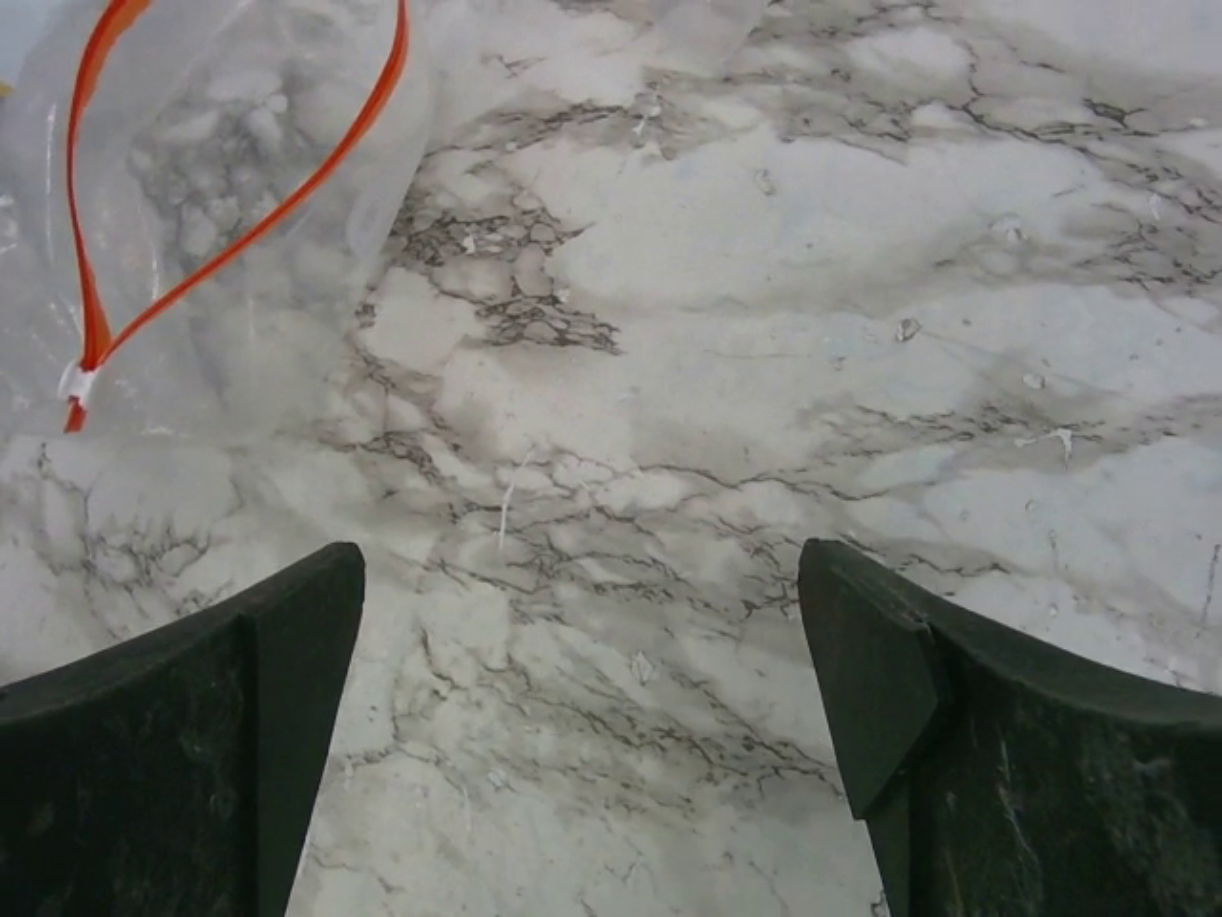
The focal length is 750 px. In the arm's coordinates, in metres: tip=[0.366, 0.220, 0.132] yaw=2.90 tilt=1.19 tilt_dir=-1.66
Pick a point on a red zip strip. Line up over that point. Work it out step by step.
Red zip strip: pixel (100, 329)
Spot straight below the gripper: (717, 602)
Gap right in the image: about -0.169 m
Gap up in the image: about 0.084 m
Image right, in the arm's axes = (cos(yaw), sin(yaw)) = (cos(2.90), sin(2.90)) = (-0.971, 0.239)
Image up, in the arm's axes = (-sin(yaw), cos(yaw)) = (-0.239, -0.971)
Move = gap right * image right + gap up * image up = -0.169 * (-0.971, 0.239) + 0.084 * (-0.239, -0.971) = (0.144, -0.122) m
Goal = tip + move = (0.366, 0.220) + (0.144, -0.122) = (0.510, 0.098) m
Distance to move = sqrt(0.144^2 + (-0.122)^2) = 0.189 m
Lined up before the move (within 0.02 m)? 0.189 >= 0.02, so no
